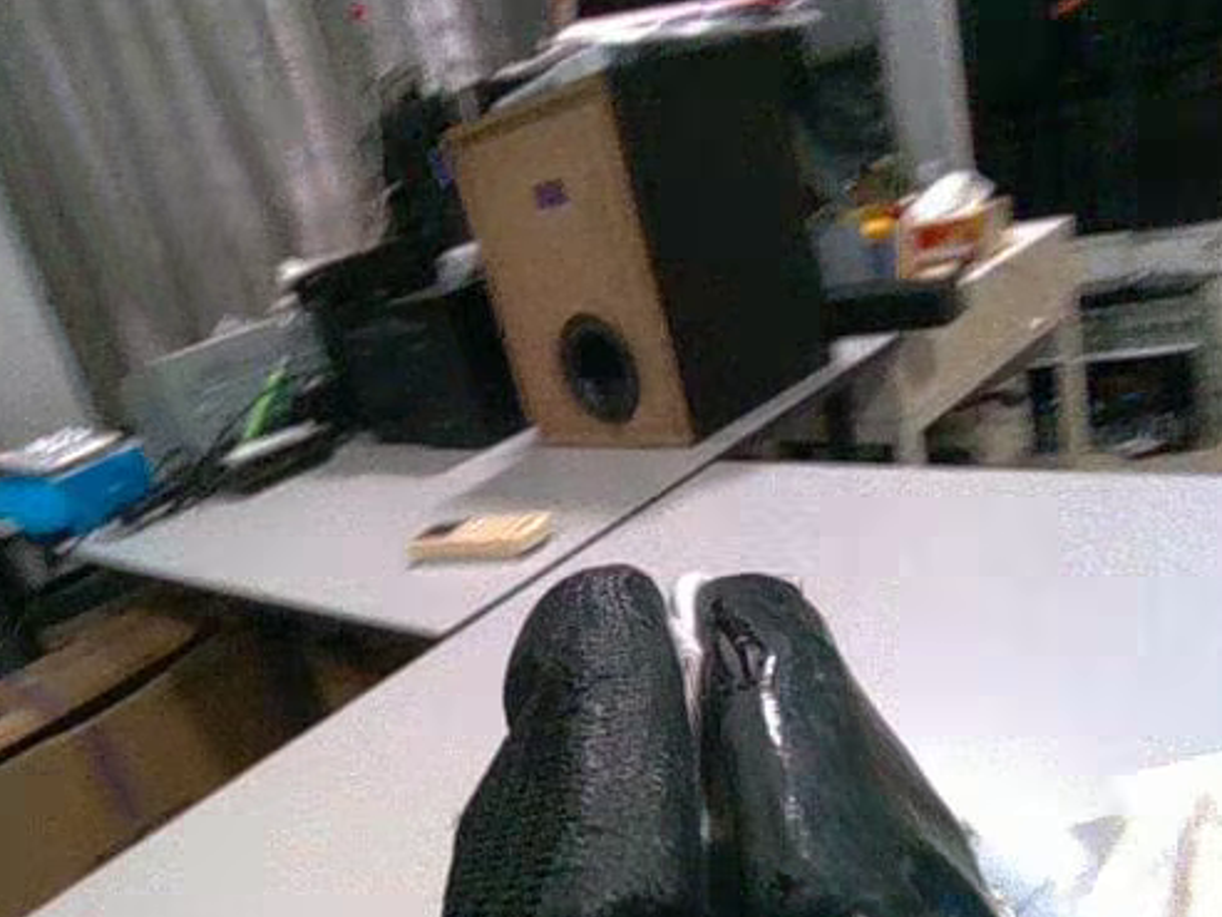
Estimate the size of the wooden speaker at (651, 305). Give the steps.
Physical size ≈ 32.2 cm
Edge pixels: (620, 64), (669, 444)
Size in the image = √((669 − 620)² + (444 − 64)²) = 383 px
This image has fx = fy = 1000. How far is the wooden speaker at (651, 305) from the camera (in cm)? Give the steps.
Depth = focal length × physical size ÷ size in the image = 1000 × 32.2 ÷ 383 = 84.1 cm
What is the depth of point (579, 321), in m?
0.92
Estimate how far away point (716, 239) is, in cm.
89.2
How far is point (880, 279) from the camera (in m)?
1.13
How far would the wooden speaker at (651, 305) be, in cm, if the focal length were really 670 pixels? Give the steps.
Depth = focal length × physical size ÷ size in the image = 670 × 32.2 ÷ 383 = 56.3 cm
